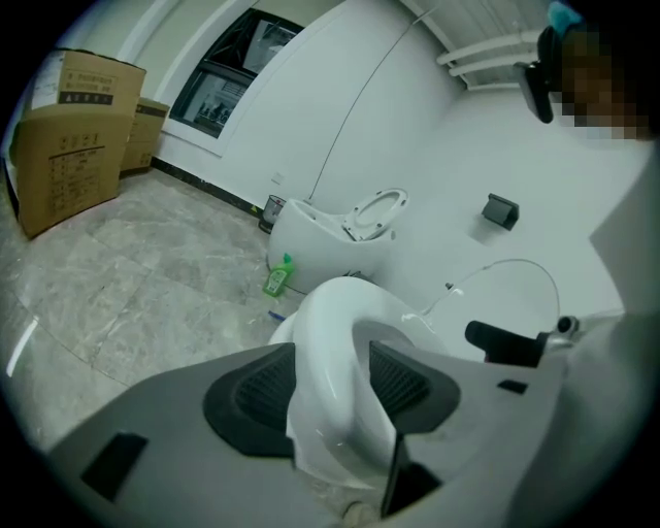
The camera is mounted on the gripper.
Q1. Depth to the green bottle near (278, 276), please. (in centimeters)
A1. It's about 69.7 centimeters away.

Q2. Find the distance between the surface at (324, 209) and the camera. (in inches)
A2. That's 58.7 inches.

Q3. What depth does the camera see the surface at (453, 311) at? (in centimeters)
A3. 42.8 centimeters or so.

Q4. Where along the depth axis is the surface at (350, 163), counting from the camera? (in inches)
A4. It's roughly 50.6 inches from the lens.

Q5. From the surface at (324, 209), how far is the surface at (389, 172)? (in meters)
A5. Around 0.773 meters.

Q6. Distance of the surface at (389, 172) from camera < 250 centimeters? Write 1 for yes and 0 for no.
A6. 1

